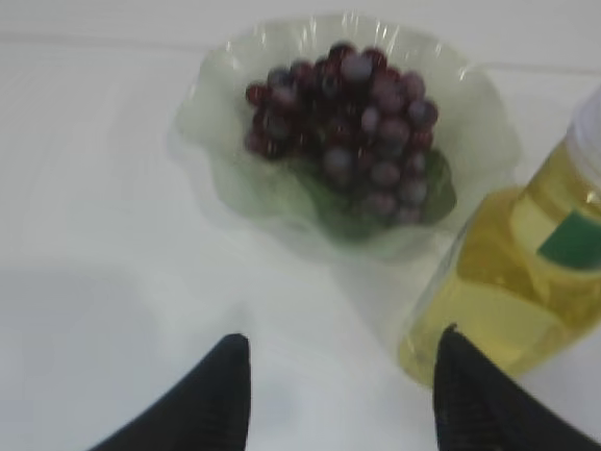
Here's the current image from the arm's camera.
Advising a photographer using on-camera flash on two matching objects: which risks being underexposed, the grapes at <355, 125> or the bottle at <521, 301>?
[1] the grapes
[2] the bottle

1

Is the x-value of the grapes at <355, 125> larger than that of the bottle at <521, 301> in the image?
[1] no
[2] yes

1

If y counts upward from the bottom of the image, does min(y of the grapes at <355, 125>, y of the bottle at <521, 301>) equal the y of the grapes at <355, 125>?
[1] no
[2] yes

1

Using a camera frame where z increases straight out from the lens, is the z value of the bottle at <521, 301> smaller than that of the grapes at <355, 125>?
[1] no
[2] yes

2

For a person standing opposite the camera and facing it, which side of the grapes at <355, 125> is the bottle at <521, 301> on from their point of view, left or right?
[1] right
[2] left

2

